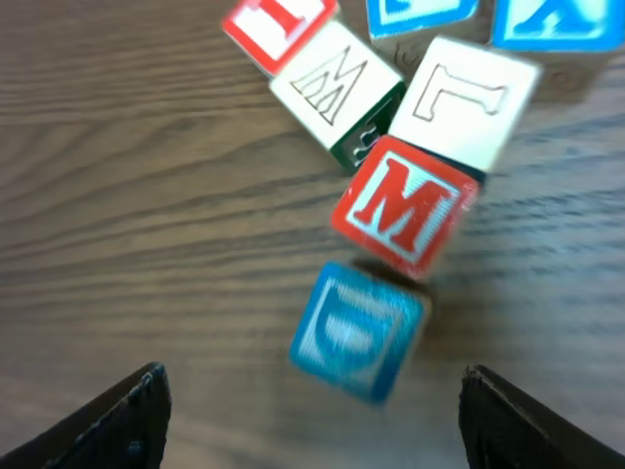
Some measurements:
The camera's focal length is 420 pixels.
Range to pixel (620, 326)? No need to be exact.
=> 120 mm
Relative to the camera, is pixel (41, 71) nearer than pixel (173, 72)? (yes/no)
=> no
Estimate, in the real 3D scene, the distance from pixel (173, 72) to pixel (620, 326). No need to be exact.
=> 189 mm
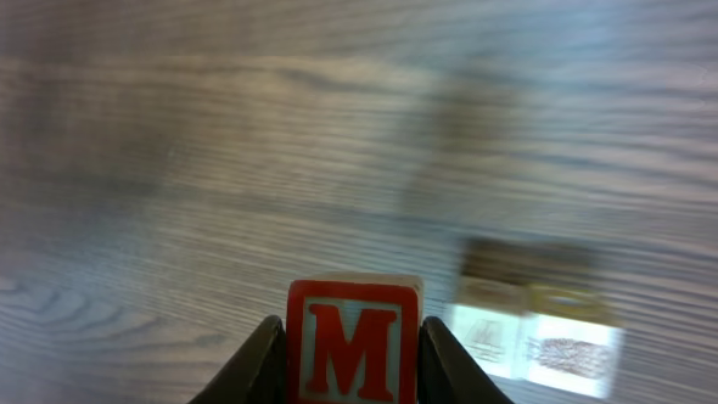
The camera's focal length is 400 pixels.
Range to pixel (623, 111)? No need to be exact.
=> 156 mm
Relative to the camera, is pixel (267, 348) nearer than pixel (125, 55)? (yes/no)
=> yes
Estimate, in the real 3D scene, the distance from pixel (66, 387) to pixel (575, 139). No need to be exact.
=> 386 mm
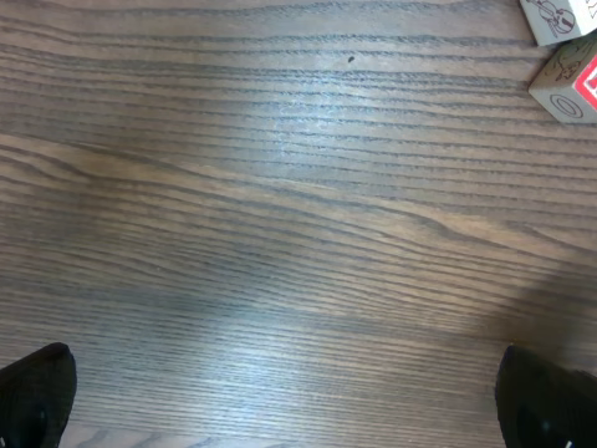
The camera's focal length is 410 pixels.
Range to pixel (256, 81)? No need to be exact.
=> 199 mm
Relative to the camera, is pixel (146, 264) nearer than pixel (522, 372)? (yes/no)
=> no
Estimate, in the real 3D scene, the distance from pixel (522, 372) to pixel (256, 81). No need to be exact.
=> 167 mm
